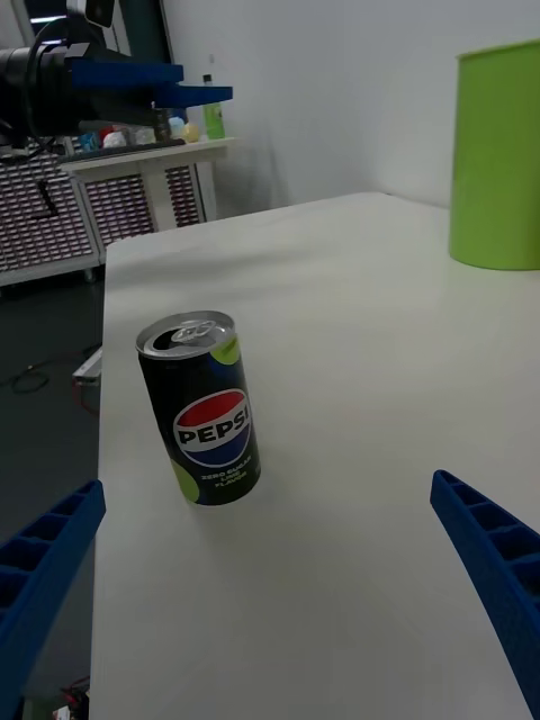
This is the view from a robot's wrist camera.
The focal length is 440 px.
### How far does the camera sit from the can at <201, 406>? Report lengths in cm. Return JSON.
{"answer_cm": 22.0}

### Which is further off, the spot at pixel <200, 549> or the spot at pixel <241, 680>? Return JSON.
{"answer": "spot at pixel <200, 549>"}

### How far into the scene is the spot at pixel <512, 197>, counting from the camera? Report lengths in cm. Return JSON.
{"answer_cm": 47.1}

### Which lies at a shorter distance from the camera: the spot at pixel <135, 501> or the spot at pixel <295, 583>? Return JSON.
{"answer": "spot at pixel <295, 583>"}

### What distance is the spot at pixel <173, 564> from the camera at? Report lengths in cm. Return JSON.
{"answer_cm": 22.7}

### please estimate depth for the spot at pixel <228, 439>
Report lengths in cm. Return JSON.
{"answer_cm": 23.6}

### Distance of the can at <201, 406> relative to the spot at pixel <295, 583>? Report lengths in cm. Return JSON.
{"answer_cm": 9.6}

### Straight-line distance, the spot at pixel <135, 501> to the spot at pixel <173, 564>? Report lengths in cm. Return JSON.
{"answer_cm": 5.6}

